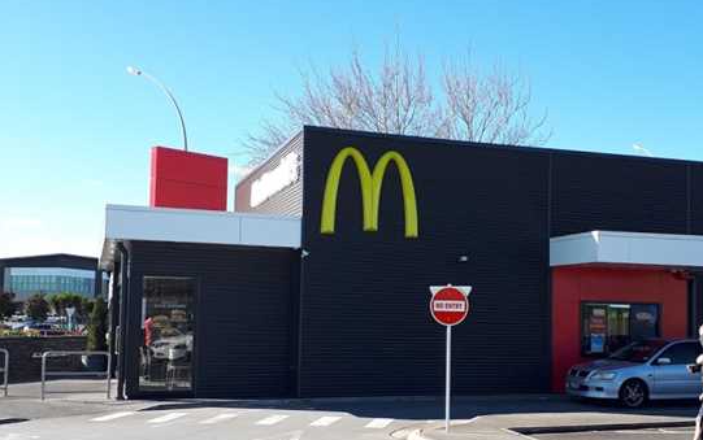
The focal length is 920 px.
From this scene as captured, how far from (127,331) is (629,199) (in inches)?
496

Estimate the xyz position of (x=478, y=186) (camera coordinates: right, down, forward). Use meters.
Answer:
(3.04, -0.81, 21.78)

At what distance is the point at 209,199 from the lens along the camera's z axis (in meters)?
23.7

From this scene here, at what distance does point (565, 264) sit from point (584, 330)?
1981 mm

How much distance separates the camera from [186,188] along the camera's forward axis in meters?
23.3

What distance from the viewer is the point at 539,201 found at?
2222cm

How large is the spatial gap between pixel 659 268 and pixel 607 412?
245 inches

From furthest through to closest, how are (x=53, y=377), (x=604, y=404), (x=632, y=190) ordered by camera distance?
1. (x=53, y=377)
2. (x=632, y=190)
3. (x=604, y=404)

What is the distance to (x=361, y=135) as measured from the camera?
21.2 metres

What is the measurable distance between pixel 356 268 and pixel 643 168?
8.14 m

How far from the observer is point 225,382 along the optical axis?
66.2 ft

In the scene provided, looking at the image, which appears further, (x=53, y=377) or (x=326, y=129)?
(x=53, y=377)

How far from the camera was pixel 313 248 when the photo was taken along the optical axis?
20473 mm

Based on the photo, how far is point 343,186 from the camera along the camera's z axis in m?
21.0

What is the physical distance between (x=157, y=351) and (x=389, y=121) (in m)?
21.7

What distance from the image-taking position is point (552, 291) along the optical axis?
22019 millimetres

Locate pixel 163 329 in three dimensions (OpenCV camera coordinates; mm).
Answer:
(-4091, 2381, 20180)

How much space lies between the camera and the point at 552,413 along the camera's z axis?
1704cm

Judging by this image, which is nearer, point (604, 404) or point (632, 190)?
point (604, 404)

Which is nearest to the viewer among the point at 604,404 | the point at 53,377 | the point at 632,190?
the point at 604,404

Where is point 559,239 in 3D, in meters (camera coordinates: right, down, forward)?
(5.01, 0.46, 21.82)

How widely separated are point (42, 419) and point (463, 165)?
1078 cm

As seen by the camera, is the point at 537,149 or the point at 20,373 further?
the point at 20,373
